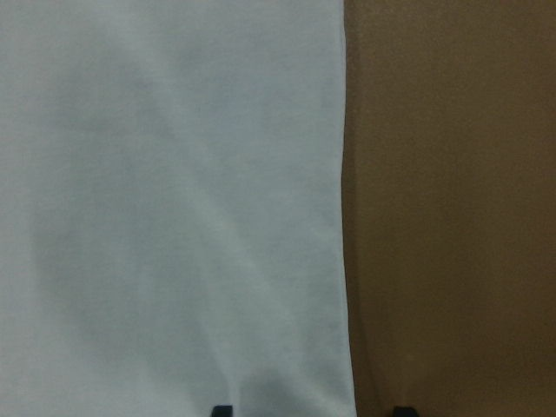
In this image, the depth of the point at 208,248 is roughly 15.4 centimeters.
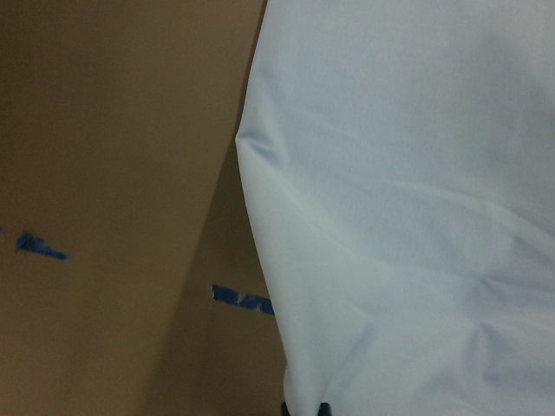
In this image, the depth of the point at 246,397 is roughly 28.2 centimeters.
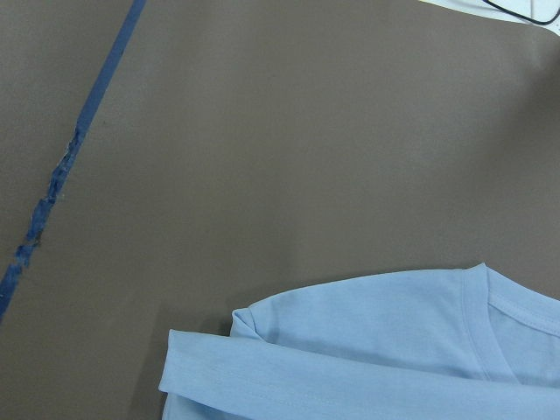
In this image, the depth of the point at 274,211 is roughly 28.1 centimeters.
